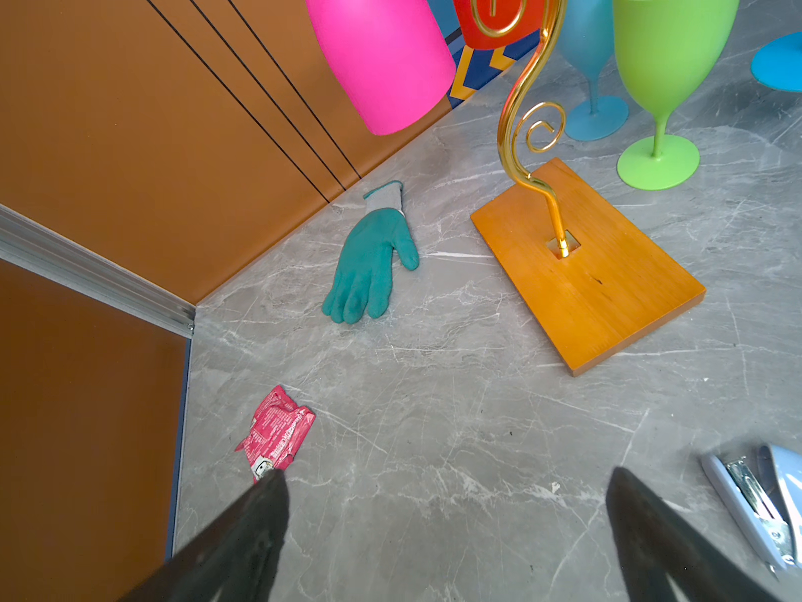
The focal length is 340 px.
Q1. Would a block dropped immediately to the image-left of the blue stapler crowd the space between the blue stapler and the teal glove?
A1. yes

Q2. Would a robot that believes the blue stapler is further left than the red packet at (281,421) in this view be mistaken?
A2. yes

Q3. Seen from the wrist camera, should the robot steer its gripper right or left to approach the teal glove?
A3. left

Q4. If the camera may only move in a straight line, which of the teal glove or the blue stapler is the shorter trip to bump?
A4. the blue stapler

